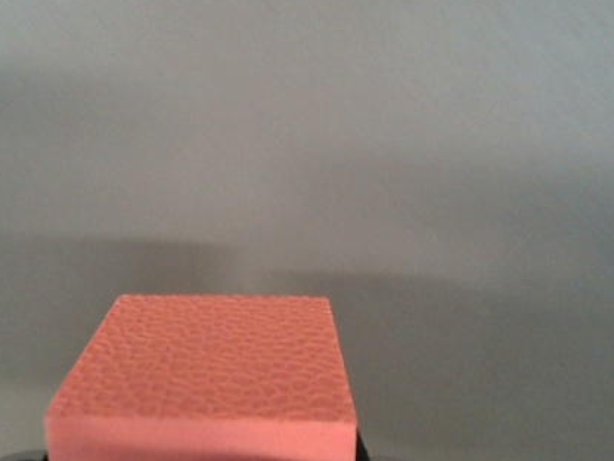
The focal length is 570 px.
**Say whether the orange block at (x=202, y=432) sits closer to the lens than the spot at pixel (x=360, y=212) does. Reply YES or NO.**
YES

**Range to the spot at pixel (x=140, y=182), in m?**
Along the camera's viewing axis, the spot at pixel (x=140, y=182) is 0.229 meters out.

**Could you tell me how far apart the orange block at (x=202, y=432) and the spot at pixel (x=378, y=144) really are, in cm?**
Straight-line distance, the orange block at (x=202, y=432) to the spot at pixel (x=378, y=144): 15.1 centimeters.

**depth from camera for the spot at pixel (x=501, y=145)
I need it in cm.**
The camera sees the spot at pixel (x=501, y=145) at a depth of 23.4 centimeters.

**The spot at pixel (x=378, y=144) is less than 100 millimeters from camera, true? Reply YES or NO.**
NO

